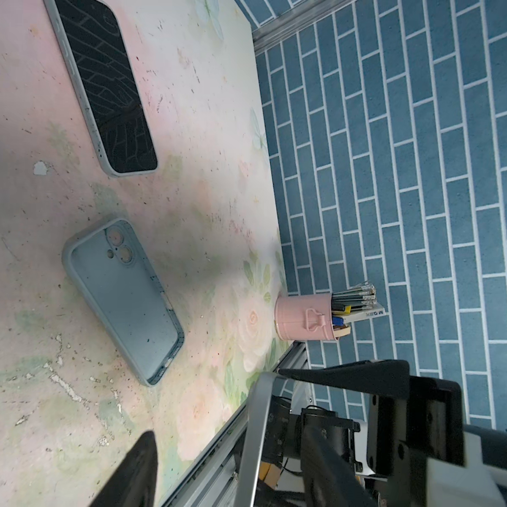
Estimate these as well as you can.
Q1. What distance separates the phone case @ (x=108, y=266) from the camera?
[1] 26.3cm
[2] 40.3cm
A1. 1

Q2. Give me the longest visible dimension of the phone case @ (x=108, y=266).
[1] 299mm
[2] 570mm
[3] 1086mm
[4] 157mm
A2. 4

